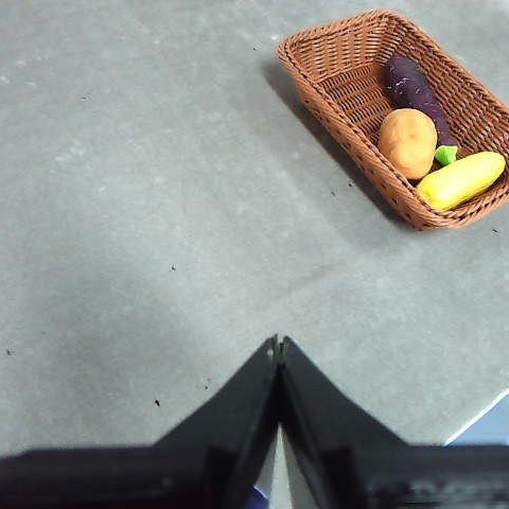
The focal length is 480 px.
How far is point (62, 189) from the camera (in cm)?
46.8
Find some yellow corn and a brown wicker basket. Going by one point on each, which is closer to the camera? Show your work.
Yellow corn: pixel (459, 180), depth ≈ 47.9 cm
Brown wicker basket: pixel (355, 89), depth ≈ 59.2 cm
Comparison: 47.9 < 59.2
Closer to the camera: yellow corn
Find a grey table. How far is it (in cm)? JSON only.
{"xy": [122, 191], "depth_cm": 47.8}
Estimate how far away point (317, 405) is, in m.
0.091
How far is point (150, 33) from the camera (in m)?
0.609
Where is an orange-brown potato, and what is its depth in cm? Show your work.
Location: (407, 142)
Edges: (379, 139), (436, 147)
Size in pixels = sqrt((436 - 379)^2 + (147 - 139)^2) = 58 px
Physical size ≈ 5.8 cm
Distance = focal length * physical size / size in pixels = 480 * 5.8 / 58 = 48.0 cm
